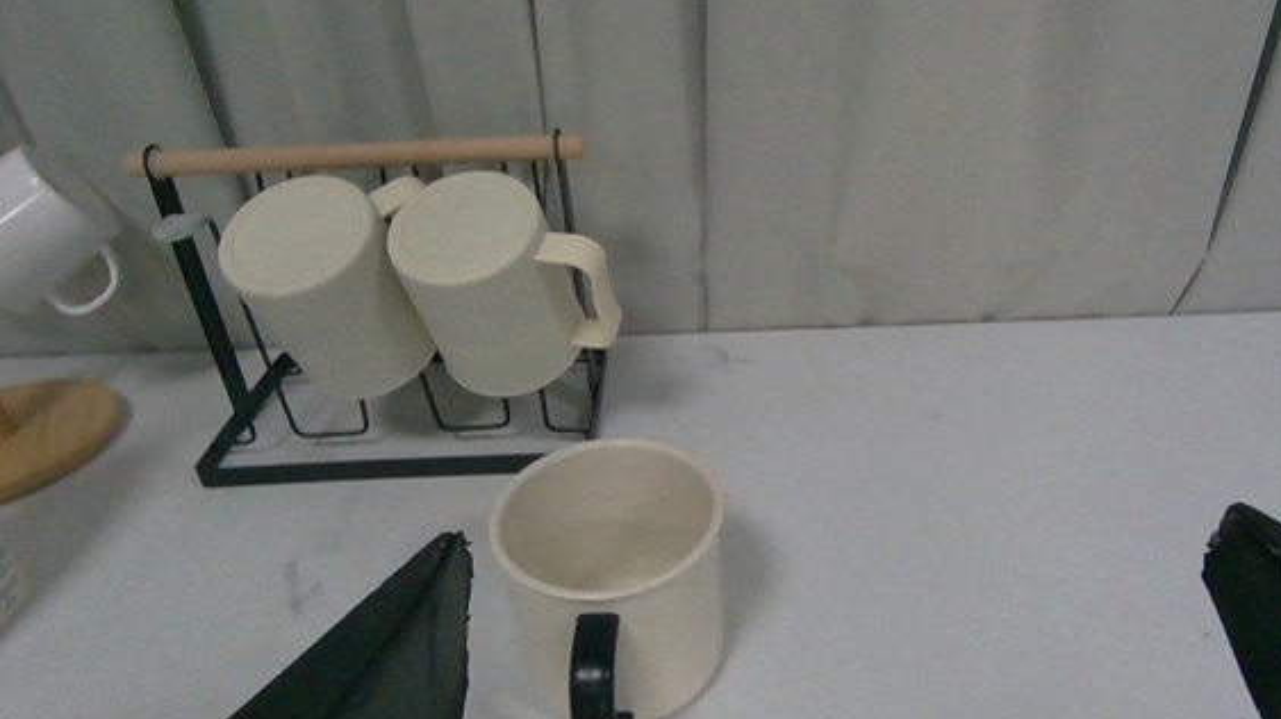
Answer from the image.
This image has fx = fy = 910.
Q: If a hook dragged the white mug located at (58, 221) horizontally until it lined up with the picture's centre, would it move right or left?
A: right
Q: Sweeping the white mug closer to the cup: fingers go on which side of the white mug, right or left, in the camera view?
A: left
